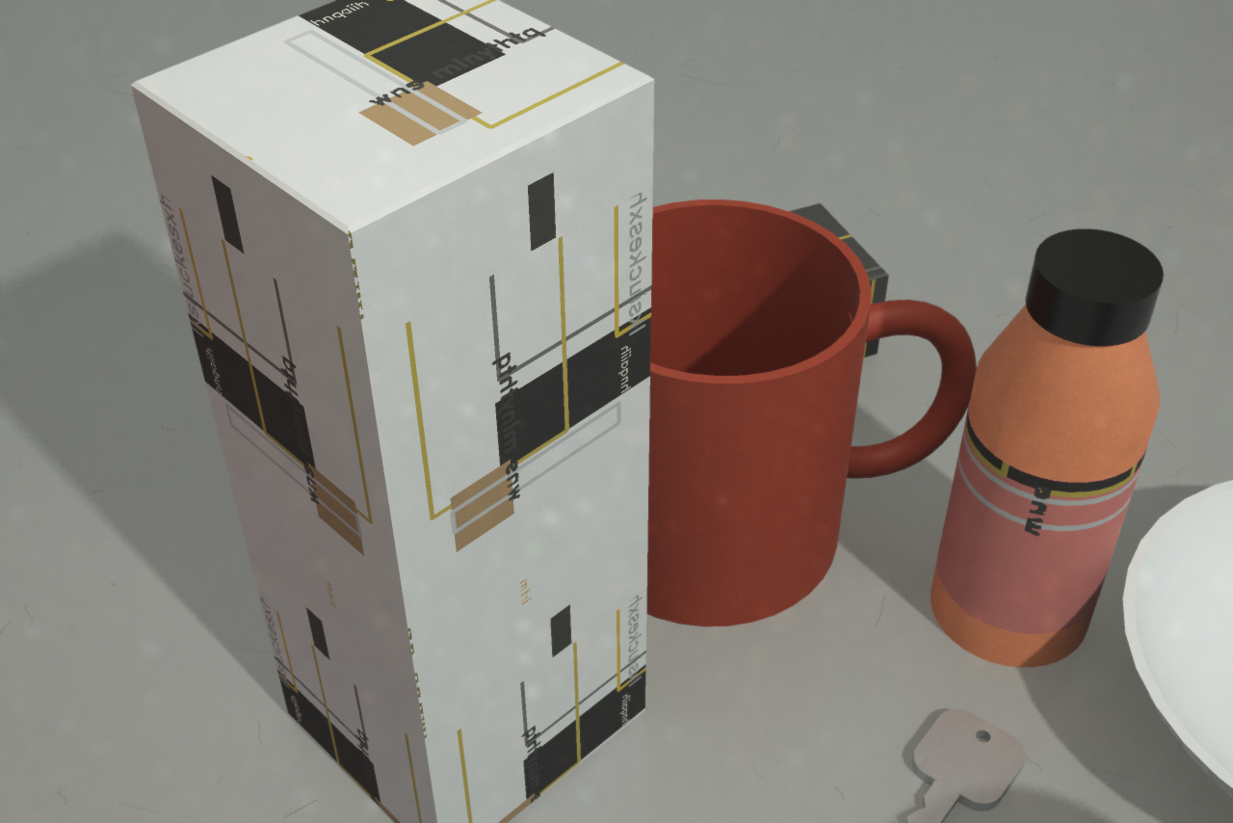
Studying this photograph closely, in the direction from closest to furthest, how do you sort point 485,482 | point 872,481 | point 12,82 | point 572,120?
point 572,120
point 485,482
point 872,481
point 12,82

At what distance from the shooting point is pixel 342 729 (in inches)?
15.00

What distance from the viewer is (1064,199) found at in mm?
599

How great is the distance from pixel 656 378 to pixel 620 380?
0.178 feet

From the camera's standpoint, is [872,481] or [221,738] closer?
[221,738]

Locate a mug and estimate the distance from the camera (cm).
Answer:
(773, 431), 38.6 cm

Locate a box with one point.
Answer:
[428, 379]

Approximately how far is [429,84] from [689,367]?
0.207m

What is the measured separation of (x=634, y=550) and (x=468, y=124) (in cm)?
13.2

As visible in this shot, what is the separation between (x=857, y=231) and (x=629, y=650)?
0.828 ft

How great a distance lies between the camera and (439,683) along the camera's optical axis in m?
0.331

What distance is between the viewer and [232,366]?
12.33 inches

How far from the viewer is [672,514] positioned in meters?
0.407

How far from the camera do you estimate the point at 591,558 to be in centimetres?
35.2

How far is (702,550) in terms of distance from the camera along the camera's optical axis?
0.414 m

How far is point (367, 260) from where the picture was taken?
25.1 cm

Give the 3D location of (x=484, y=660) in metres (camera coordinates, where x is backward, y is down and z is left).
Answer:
(-0.339, 0.057, 0.030)

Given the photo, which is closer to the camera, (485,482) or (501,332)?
(501,332)

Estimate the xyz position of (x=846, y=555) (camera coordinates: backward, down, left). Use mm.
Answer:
(-456, 44, -70)
